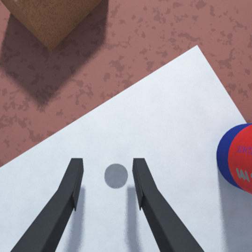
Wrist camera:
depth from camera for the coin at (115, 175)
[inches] 5.7 in
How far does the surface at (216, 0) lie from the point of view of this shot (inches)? 6.5 in
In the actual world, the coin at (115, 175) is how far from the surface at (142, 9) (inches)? 6.5 in
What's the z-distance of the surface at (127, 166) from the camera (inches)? 5.9 in
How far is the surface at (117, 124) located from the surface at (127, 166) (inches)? 1.6 in
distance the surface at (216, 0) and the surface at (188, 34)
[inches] 1.8 in
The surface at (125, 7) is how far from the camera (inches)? 6.1 in
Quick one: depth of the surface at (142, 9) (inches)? 6.1 in
